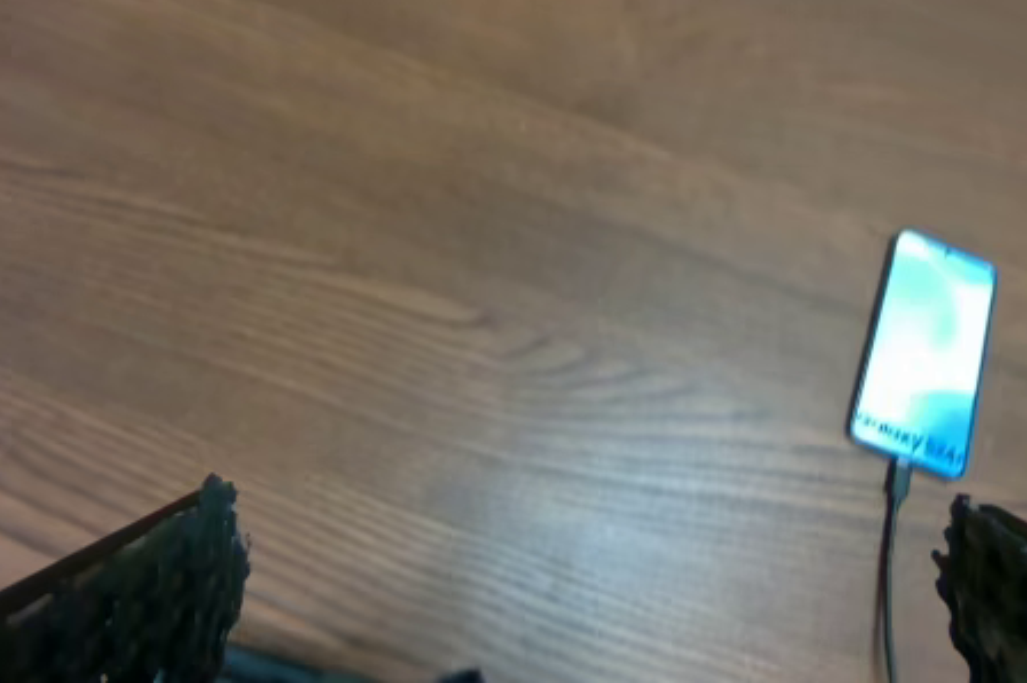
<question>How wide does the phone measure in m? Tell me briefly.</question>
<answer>Probably around 0.079 m.</answer>
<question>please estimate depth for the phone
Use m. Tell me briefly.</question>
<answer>Approximately 0.474 m.</answer>
